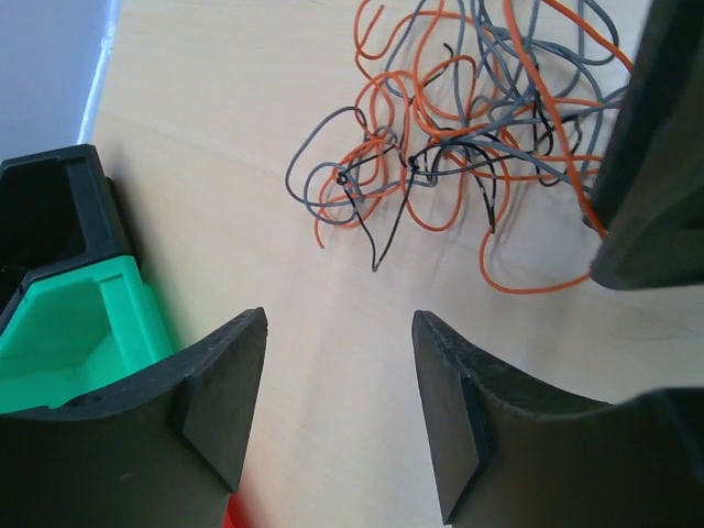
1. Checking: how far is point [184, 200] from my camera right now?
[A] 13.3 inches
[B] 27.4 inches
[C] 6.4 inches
[A]
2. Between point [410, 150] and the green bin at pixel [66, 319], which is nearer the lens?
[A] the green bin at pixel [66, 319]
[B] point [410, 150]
[B]
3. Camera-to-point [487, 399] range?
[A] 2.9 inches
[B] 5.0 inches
[A]
